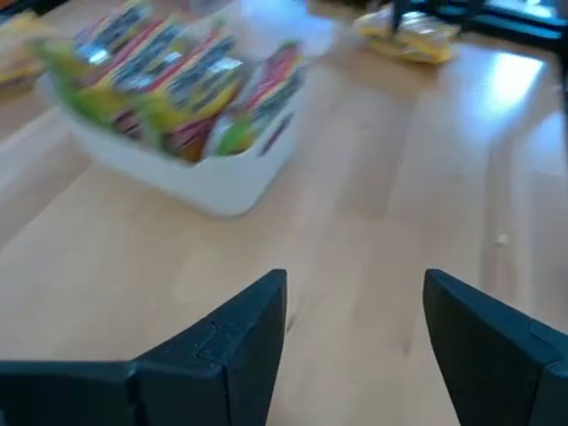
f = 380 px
Could you estimate how much farther the spot at pixel (548, 46) is from the camera than the spot at pixel (466, 206)? Approximately 7.8 inches
What's the z-distance of the white tray at pixel (221, 191) from the camera? Approximately 12.6 inches
Estimate how far from the lens the spot at pixel (522, 136) is. Approximately 17.4 inches
